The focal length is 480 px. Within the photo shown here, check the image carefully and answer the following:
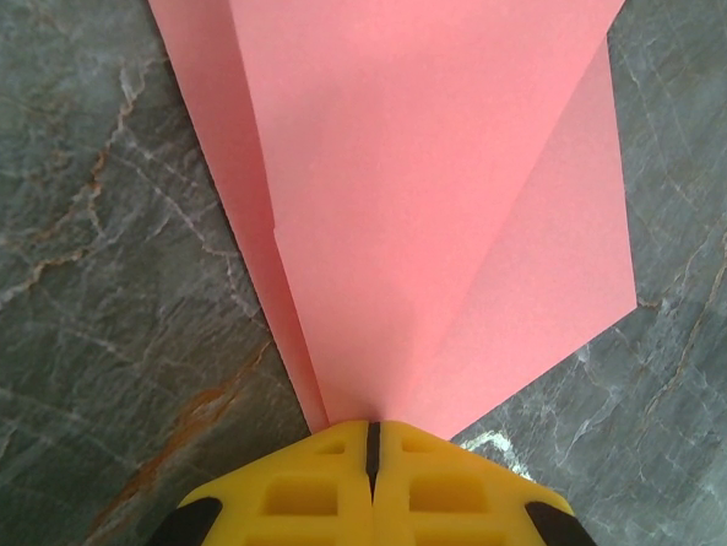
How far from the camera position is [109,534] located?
74mm

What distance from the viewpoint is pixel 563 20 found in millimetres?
99

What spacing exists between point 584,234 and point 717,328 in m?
0.08

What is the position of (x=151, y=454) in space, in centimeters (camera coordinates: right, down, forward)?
(-3.3, 2.8, 7.5)

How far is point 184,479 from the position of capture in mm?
79

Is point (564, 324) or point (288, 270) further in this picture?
point (564, 324)

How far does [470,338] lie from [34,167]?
0.266 feet

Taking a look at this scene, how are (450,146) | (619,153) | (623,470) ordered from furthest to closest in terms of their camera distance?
1. (623,470)
2. (619,153)
3. (450,146)

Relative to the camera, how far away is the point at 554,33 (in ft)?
0.32

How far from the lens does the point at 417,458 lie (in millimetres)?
75

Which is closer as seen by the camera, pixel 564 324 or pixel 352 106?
pixel 352 106

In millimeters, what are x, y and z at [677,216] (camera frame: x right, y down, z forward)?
(88, -16, 133)

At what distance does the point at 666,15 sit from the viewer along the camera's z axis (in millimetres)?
116

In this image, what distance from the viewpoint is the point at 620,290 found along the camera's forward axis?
0.13 m

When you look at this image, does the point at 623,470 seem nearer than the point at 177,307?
No

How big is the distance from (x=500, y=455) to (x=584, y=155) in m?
0.07

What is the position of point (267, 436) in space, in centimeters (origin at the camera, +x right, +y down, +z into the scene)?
(-1.7, 2.9, 8.4)

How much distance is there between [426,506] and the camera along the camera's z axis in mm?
72

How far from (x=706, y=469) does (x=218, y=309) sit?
18.1 centimetres

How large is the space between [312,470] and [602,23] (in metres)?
0.11

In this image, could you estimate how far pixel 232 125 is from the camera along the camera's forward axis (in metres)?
0.07

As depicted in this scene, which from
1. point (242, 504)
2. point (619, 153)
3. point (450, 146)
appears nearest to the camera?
point (242, 504)

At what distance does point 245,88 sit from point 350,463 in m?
0.06
